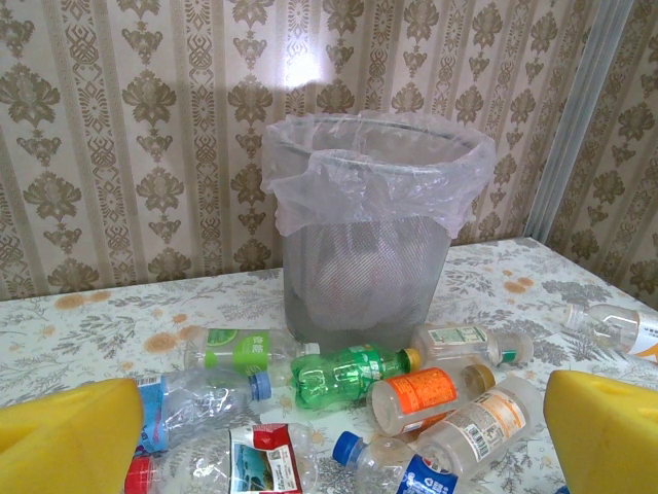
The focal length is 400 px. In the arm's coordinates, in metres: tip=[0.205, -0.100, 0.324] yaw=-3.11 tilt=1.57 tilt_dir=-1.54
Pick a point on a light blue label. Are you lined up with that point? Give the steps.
Light blue label: at (422, 479)
Going straight down, the gripper lands: below the picture
Error right in the picture ~ 0.092 m
Error up in the picture ~ 0.150 m
Picture right, in the arm's axes = (cos(yaw), sin(yaw)) = (cos(-3.11), sin(-3.11)) = (-1.000, -0.032)
Picture up, in the arm's axes = (-sin(yaw), cos(yaw)) = (0.032, -1.000)
Move = error right * picture right + error up * picture up = 0.092 * (-1.000, -0.032) + 0.150 * (0.032, -1.000) = (-0.087, -0.153) m
Goal = tip + move = (0.205, -0.100) + (-0.087, -0.153) = (0.118, -0.253) m
Distance to move = sqrt((-0.087)**2 + (-0.153)**2) = 0.176 m
Lined up (within 0.02 m)? 0.176 >= 0.02, so no
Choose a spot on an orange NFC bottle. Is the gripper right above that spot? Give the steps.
Orange NFC bottle: at (405, 403)
Going straight down, the gripper lands: below the picture
Error right in the picture ~ 0.090 m
Error up in the picture ~ 0.232 m
Picture right, in the arm's axes = (cos(yaw), sin(yaw)) = (cos(-3.11), sin(-3.11)) = (-1.000, -0.032)
Picture up, in the arm's axes = (-sin(yaw), cos(yaw)) = (0.032, -1.000)
Move = error right * picture right + error up * picture up = 0.090 * (-1.000, -0.032) + 0.232 * (0.032, -1.000) = (-0.083, -0.235) m
Goal = tip + move = (0.205, -0.100) + (-0.083, -0.235) = (0.122, -0.335) m
Distance to move = sqrt((-0.083)**2 + (-0.235)**2) = 0.249 m
Lined up (within 0.02 m)? 0.249 >= 0.02, so no
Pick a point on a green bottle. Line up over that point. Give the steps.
Green bottle: at (339, 378)
Going straight down, the gripper lands: below the picture
Error right in the picture ~ 0.024 m
Error up in the picture ~ 0.273 m
Picture right, in the arm's axes = (cos(yaw), sin(yaw)) = (cos(-3.11), sin(-3.11)) = (-1.000, -0.032)
Picture up, in the arm's axes = (-sin(yaw), cos(yaw)) = (0.032, -1.000)
Move = error right * picture right + error up * picture up = 0.024 * (-1.000, -0.032) + 0.273 * (0.032, -1.000) = (-0.015, -0.274) m
Goal = tip + move = (0.205, -0.100) + (-0.015, -0.274) = (0.190, -0.374) m
Distance to move = sqrt((-0.015)**2 + (-0.274)**2) = 0.274 m
Lined up before the move (within 0.02 m)? 0.274 >= 0.02, so no
